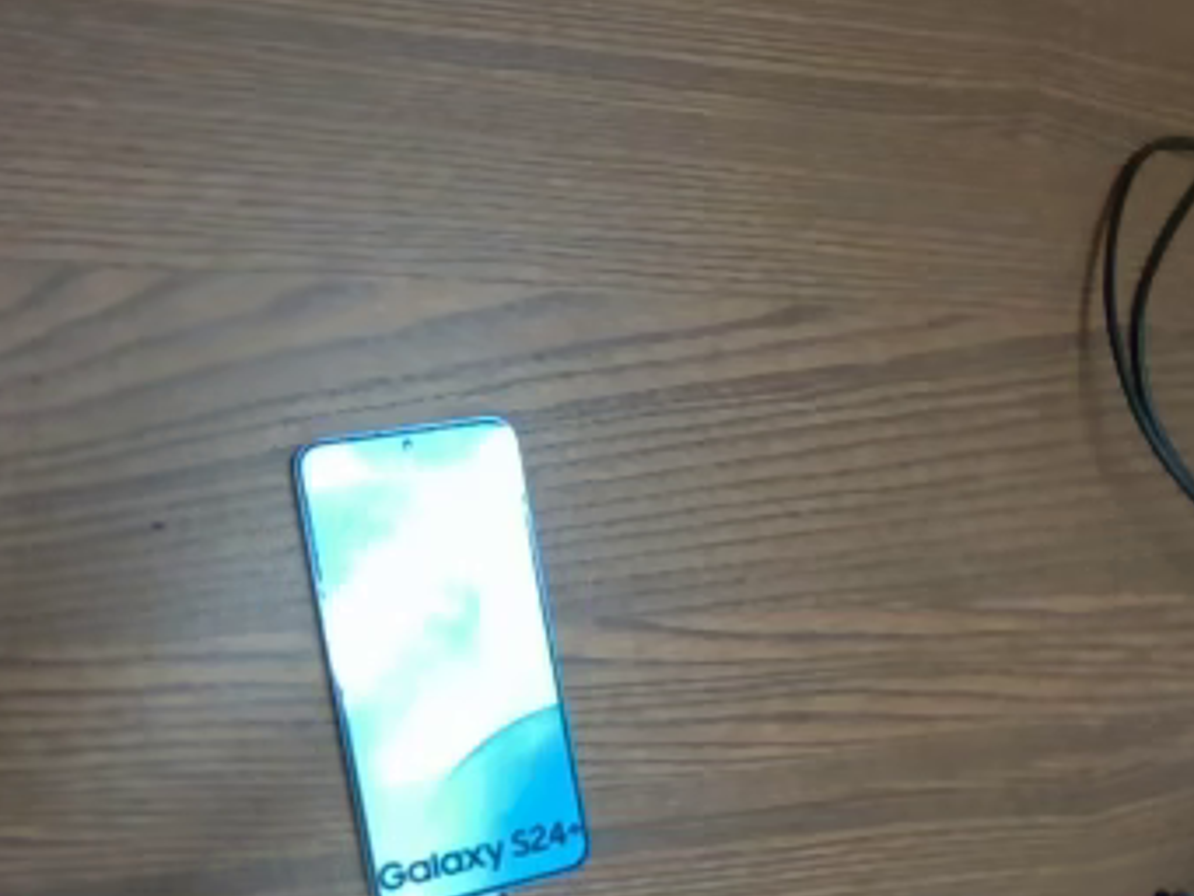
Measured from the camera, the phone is 379 millimeters away.
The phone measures 74 millimeters across.
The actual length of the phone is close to 156 millimeters.
